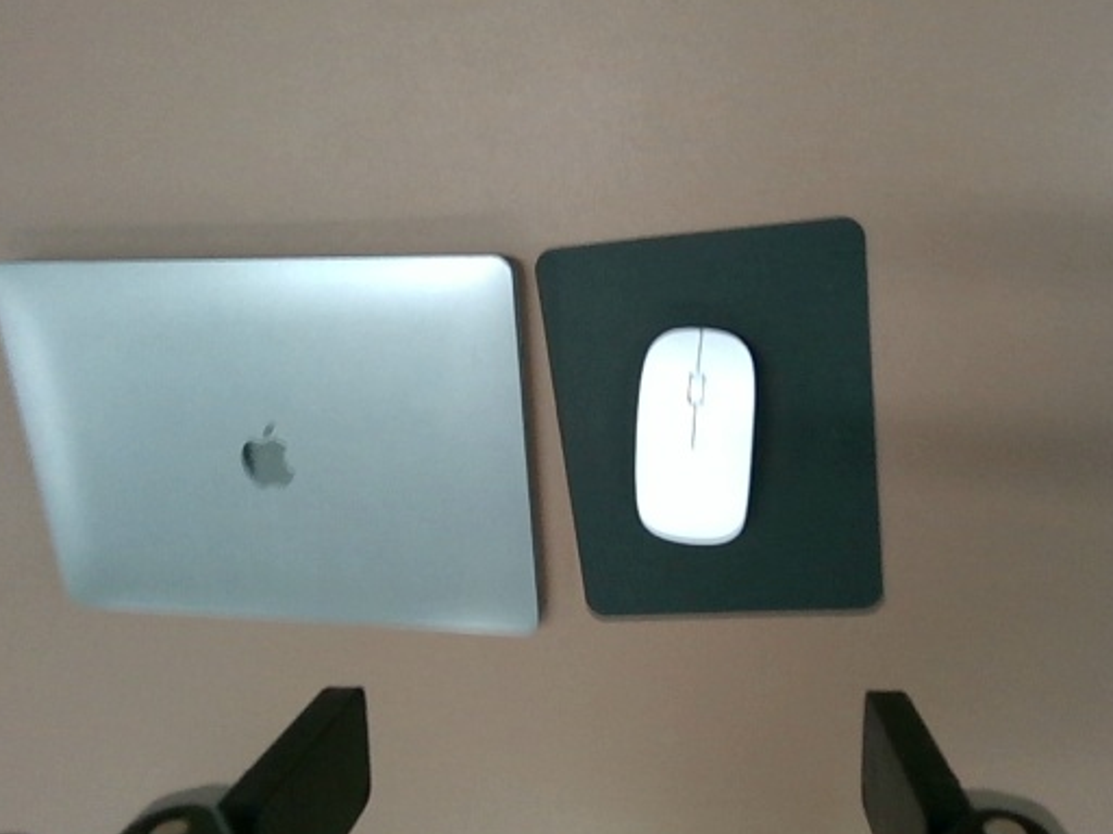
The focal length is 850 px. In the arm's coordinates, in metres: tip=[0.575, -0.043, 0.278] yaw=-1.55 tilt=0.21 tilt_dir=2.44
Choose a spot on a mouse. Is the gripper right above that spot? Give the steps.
Mouse: at (696, 433)
Where the gripper would land: (721, 412)
Gap right in the picture ≈ -0.012 m
Gap up in the picture ≈ -0.011 m
Picture right, in the arm's axes = (cos(yaw), sin(yaw)) = (cos(-1.55), sin(-1.55)) = (0.021, -1.000)
Picture up, in the arm's axes = (-sin(yaw), cos(yaw)) = (1.000, 0.021)
Move = gap right × picture right + gap up × picture up = -0.012 × (0.021, -1.000) + (-0.011) × (1.000, 0.021) = (-0.011, 0.012) m
Goal = tip + move = (0.575, -0.043) + (-0.011, 0.012) = (0.564, -0.031) m
Distance to move = √((-0.011)² + 0.012²) = 0.016 m
Lined up (within 0.02 m)? 0.016 < 0.02, so yes
